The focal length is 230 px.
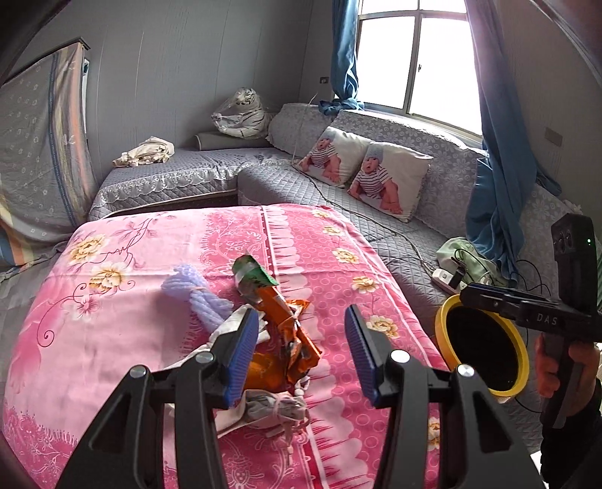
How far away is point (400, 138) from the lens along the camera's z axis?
1155mm

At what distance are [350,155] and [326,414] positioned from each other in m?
1.311

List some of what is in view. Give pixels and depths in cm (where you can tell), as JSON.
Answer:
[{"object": "white scraps", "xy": [271, 410], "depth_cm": 17.6}, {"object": "orange wrapper", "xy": [286, 324], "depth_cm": 24.4}, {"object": "pink flowered cloth", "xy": [113, 320], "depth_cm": 24.8}, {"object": "grey quilted sofa", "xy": [301, 181], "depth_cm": 123.6}, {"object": "window", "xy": [418, 56]}]

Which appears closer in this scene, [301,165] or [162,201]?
[162,201]

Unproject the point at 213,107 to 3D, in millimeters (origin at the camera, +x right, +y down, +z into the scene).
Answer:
(-862, -1464, 1809)

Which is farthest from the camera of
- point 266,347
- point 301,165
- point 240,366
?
point 301,165

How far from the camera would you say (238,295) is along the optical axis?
1.097ft

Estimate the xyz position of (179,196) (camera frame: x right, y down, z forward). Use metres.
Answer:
(-0.733, -0.361, 1.225)

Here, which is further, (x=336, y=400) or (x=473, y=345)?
(x=473, y=345)

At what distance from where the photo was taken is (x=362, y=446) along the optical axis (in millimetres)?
174

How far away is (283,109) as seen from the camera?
6.550ft

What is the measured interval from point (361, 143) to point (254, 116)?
48.68 inches

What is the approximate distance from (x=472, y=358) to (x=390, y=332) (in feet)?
1.094

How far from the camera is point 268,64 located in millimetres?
1805

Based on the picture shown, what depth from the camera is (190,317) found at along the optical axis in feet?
0.947

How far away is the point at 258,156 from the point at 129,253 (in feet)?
4.868

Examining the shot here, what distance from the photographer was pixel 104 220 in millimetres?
443

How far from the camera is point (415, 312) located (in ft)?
1.921
